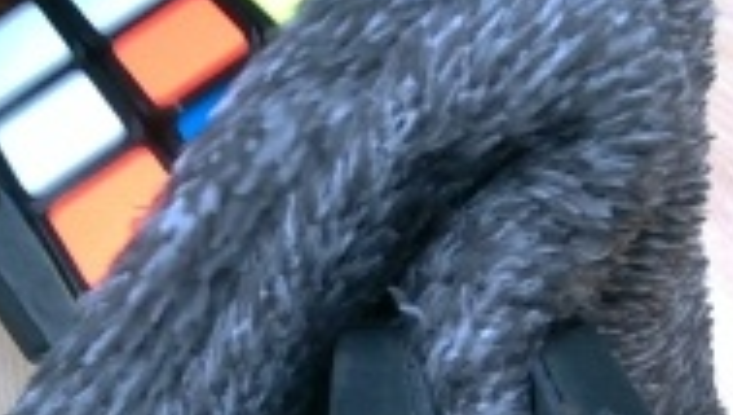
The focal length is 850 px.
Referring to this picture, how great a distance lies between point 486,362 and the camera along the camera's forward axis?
0.085 metres

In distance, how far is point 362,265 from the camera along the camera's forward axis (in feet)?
0.289

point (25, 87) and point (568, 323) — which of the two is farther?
point (25, 87)

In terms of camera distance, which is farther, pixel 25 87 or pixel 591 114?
pixel 25 87

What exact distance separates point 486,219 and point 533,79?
0.015 m

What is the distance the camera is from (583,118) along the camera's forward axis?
9.2 cm

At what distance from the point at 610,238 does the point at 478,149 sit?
0.018 meters

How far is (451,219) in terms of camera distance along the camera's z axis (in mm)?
92

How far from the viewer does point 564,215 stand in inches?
3.54

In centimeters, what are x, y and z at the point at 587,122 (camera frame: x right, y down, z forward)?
(2.4, -0.9, 9.2)

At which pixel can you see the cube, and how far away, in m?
(122, 13), 0.124 m

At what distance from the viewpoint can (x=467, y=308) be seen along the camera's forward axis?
0.087m

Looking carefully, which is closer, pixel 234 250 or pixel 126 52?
pixel 234 250

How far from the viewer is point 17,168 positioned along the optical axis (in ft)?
0.376

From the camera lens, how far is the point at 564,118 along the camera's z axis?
91 millimetres

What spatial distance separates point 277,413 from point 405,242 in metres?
0.023

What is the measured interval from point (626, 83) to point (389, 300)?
0.113ft

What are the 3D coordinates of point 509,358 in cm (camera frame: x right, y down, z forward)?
(1.5, 1.6, 8.5)
